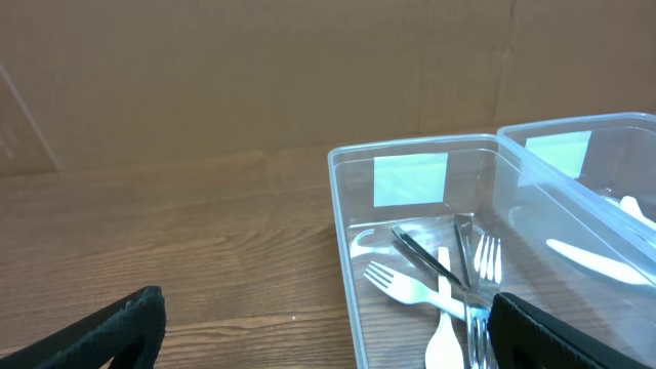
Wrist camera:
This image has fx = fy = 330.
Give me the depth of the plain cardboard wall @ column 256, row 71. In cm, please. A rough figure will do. I'd estimate 55 cm.
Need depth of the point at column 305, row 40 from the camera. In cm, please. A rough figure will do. Approximately 53 cm.
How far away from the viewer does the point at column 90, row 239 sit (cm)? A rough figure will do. Approximately 41 cm.
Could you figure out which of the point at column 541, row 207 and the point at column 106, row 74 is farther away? The point at column 106, row 74 lies farther out.
